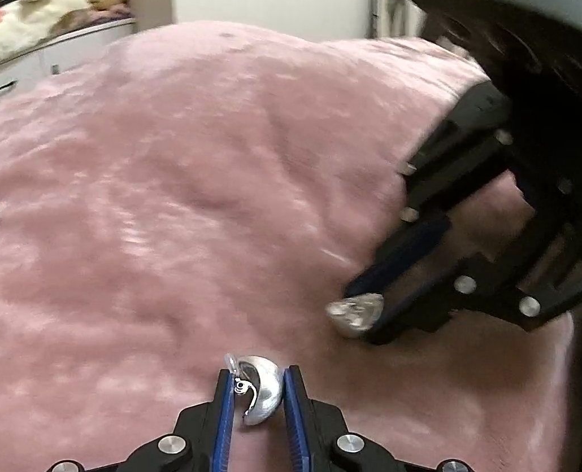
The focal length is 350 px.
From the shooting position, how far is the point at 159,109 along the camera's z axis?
0.862 feet

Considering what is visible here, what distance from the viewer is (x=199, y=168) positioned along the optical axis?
226 millimetres

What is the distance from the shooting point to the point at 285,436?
0.109 metres

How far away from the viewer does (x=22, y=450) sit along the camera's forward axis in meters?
0.082

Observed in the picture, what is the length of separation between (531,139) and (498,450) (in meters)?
0.133

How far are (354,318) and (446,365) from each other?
4.8 centimetres

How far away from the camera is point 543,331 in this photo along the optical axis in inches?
5.64

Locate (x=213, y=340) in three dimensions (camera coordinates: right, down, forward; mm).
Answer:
(-33, 44, 140)

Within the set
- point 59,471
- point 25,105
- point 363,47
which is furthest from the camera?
point 363,47

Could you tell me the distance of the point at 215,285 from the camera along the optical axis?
0.163m

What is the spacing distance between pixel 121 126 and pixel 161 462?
260 millimetres

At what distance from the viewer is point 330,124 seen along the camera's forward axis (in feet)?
0.789

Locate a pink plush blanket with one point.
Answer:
(165, 197)

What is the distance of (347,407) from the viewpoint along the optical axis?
0.122 m

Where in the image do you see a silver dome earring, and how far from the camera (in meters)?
[264, 394], 0.105 meters

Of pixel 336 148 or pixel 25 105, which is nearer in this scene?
pixel 336 148

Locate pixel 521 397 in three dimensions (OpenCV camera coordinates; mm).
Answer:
(110, 68, 123)

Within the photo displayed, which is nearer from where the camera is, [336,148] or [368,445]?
[368,445]

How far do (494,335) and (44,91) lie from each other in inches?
18.40
